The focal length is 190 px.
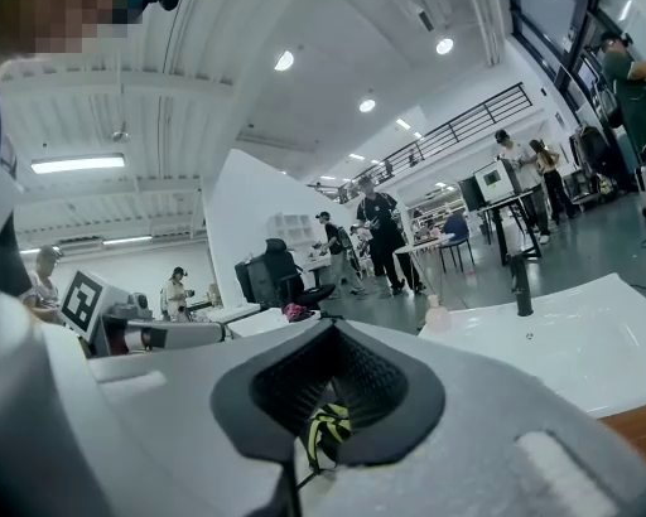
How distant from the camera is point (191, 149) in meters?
1.916

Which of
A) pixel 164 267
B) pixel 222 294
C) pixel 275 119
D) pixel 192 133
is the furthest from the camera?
pixel 275 119

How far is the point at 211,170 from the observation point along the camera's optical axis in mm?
2184

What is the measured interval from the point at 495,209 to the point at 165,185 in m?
4.526

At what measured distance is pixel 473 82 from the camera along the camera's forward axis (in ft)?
9.634

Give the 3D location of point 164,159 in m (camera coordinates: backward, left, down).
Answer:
(-1.904, 2.126, -1.220)

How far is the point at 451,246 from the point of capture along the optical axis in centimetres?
228.8

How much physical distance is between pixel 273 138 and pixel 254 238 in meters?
4.707

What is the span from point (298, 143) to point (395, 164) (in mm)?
3674

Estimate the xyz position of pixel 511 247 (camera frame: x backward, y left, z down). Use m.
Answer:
(-2.102, -2.809, -0.060)

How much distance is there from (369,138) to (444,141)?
2999 millimetres

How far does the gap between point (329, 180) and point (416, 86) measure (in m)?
5.333

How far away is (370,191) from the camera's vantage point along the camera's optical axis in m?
2.265

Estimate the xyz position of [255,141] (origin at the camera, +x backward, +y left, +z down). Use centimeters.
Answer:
(-571.4, 243.4, -400.2)

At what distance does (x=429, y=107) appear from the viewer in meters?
4.235

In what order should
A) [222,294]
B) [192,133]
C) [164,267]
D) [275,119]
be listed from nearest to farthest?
1. [192,133]
2. [222,294]
3. [164,267]
4. [275,119]

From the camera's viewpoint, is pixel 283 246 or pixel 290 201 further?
pixel 290 201

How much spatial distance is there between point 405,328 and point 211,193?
294.7 cm

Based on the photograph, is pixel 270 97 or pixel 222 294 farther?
pixel 270 97

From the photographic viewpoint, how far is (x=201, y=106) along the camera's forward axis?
1.353 metres

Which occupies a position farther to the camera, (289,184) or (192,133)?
(289,184)

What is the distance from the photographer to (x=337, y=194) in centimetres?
763.2

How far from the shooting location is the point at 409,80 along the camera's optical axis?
12.819ft
